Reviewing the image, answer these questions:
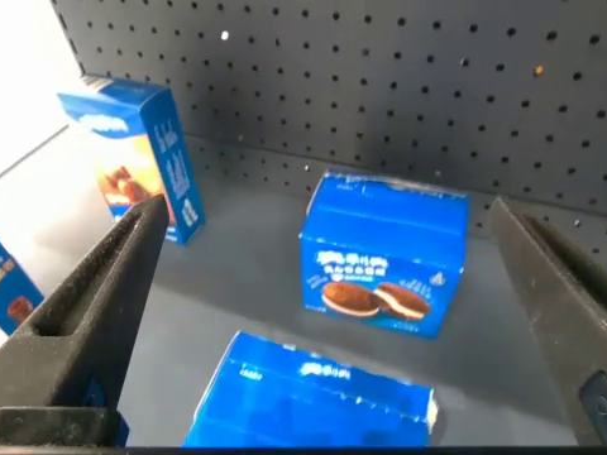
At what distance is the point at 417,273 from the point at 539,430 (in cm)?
13.6

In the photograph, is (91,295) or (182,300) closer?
(91,295)

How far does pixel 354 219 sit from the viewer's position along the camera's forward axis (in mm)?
298

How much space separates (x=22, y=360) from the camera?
2.79 inches

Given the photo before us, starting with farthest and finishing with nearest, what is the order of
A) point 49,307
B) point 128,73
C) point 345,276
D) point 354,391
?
1. point 128,73
2. point 345,276
3. point 354,391
4. point 49,307

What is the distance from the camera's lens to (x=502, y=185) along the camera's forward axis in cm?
36.9

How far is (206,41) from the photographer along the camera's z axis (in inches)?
14.61

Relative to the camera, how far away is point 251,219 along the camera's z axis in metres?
0.433

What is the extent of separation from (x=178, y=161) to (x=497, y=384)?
310 millimetres

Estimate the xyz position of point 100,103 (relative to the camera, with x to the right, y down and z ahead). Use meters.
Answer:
(-0.152, -0.094, 0.309)

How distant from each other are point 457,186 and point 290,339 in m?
0.206

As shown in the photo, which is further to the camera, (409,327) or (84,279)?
(409,327)

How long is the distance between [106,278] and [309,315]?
272 mm

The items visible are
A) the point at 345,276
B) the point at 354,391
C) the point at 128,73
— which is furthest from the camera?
the point at 128,73

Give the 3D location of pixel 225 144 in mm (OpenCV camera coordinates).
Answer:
(-84, -90, 450)

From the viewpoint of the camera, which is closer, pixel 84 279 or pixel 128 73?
pixel 84 279

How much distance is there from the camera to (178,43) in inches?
15.06

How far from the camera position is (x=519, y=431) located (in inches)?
11.08

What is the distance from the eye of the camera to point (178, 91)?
0.423m

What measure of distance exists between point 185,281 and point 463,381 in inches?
9.69

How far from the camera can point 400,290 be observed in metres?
0.300

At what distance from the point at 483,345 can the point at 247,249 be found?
8.75 inches

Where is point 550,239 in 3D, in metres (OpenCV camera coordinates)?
(0.060, 0.003, 0.101)
